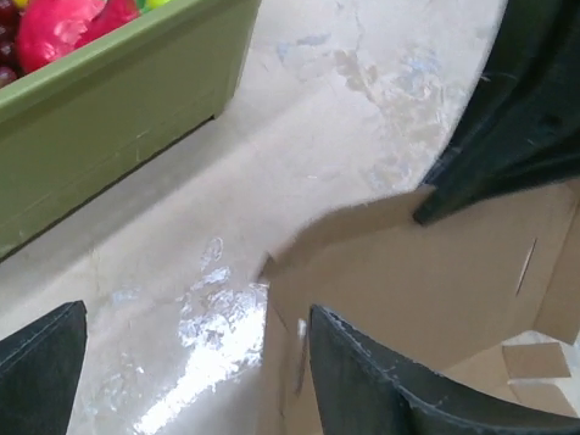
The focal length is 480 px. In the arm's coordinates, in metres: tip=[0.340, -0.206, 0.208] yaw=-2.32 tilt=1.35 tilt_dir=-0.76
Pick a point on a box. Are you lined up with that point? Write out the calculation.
Box: at (434, 286)
Going straight down, the gripper lands at: (187, 414)
Error right in the picture ≈ 0.138 m
Error up in the picture ≈ 0.056 m
Picture right, in the arm's axes = (cos(yaw), sin(yaw)) = (cos(-2.32), sin(-2.32)) = (-0.681, -0.732)
Picture up, in the arm's axes = (-sin(yaw), cos(yaw)) = (0.732, -0.681)
Move = error right * picture right + error up * picture up = 0.138 * (-0.681, -0.732) + 0.056 * (0.732, -0.681) = (-0.053, -0.139) m
Target = tip + move = (0.340, -0.206) + (-0.053, -0.139) = (0.287, -0.345) m
Length of the move = sqrt((-0.053)^2 + (-0.139)^2) = 0.149 m
Lined up (within 0.02 m)? 0.149 >= 0.02, so no
